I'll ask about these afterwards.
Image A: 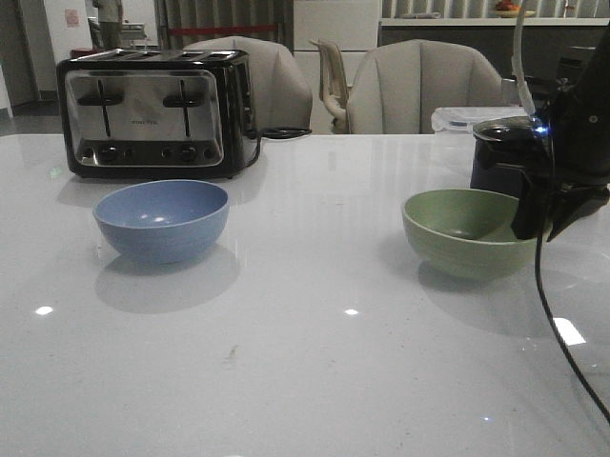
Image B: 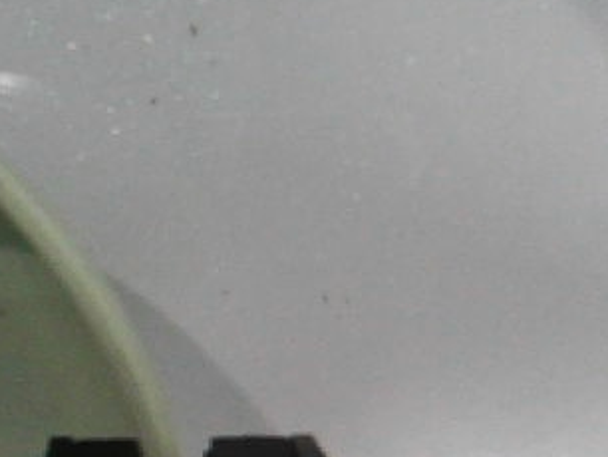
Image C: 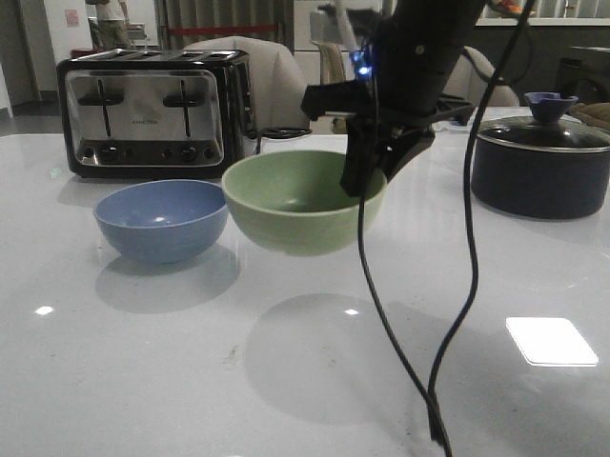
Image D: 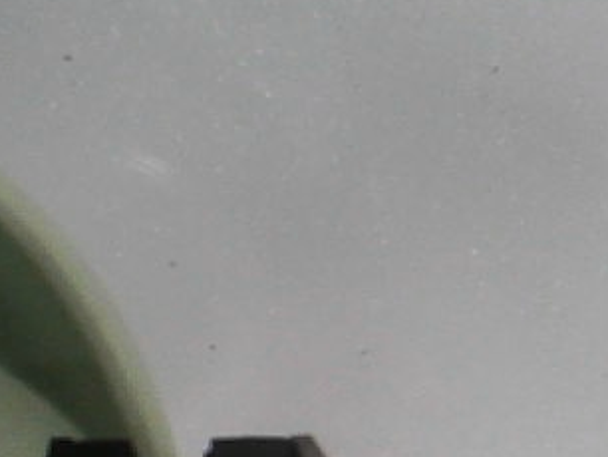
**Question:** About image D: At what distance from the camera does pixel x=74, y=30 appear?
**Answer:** Looks like 21.1 centimetres.

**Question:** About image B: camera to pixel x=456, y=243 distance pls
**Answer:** 15.4 centimetres, roughly.

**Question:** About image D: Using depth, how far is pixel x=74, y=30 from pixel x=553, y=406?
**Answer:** It's about 12.9 centimetres.

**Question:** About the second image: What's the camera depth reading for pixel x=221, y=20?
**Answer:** It's 15.1 centimetres away.

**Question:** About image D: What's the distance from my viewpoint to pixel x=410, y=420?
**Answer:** That's 21.2 centimetres.

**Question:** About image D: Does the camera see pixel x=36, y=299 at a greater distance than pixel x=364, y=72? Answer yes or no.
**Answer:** no

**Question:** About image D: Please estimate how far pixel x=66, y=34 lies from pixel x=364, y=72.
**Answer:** Just about 6.5 centimetres.

